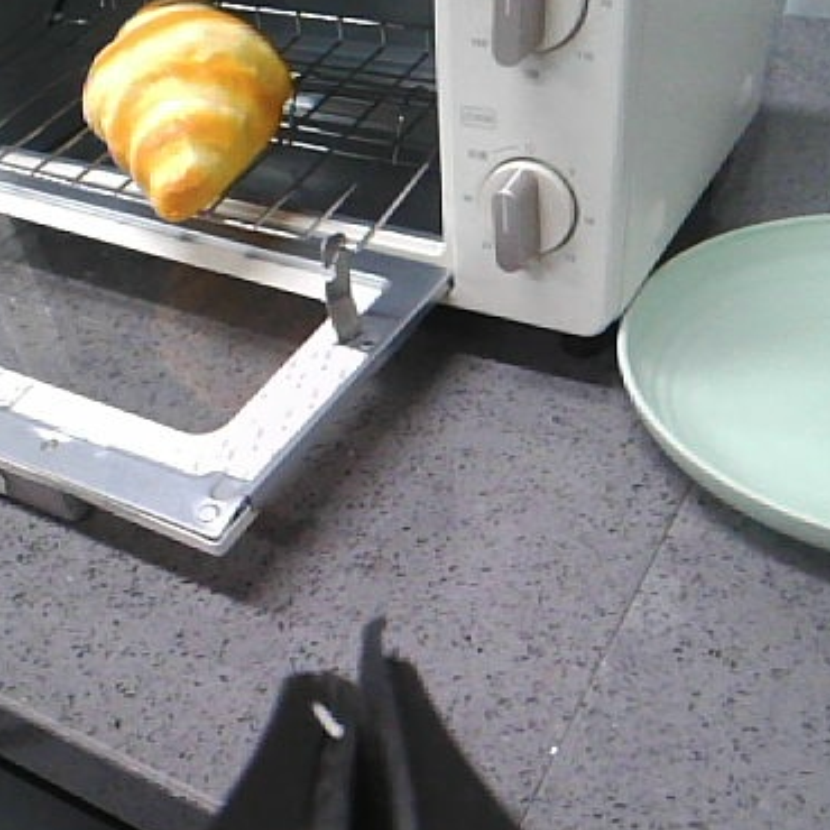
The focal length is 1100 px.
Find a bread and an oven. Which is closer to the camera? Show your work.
Bread: at (187, 90), depth ≈ 41.6 cm
Oven: at (514, 108), depth ≈ 37.2 cm
Depths: 37.2 < 41.6
Closer: oven
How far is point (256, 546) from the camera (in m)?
0.389
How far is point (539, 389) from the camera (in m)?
0.440
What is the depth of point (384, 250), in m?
0.457
